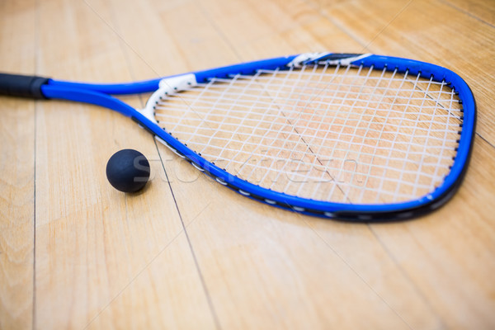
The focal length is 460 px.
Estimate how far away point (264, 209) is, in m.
0.43
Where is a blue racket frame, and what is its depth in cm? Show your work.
Position in the image: (282, 198)
Edges: (44, 96), (467, 158)
Span in pixels = sqrt((467 - 44)**2 + (158 - 96)**2) = 428 px
Real span ~ 39.9 cm
Distance = focal length * real span / span in pixels = 460 * 39.9 / 428 = 42.9 cm
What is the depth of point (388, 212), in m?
0.38
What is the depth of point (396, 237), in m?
0.39
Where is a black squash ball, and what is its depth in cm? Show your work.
Position in the image: (128, 171)
Edges: (107, 162), (148, 179)
Span in pixels = sqrt((148 - 107)**2 + (179 - 162)**2) = 44 px
Real span ~ 4.1 cm
Distance = focal length * real span / span in pixels = 460 * 4.1 / 44 = 42.9 cm
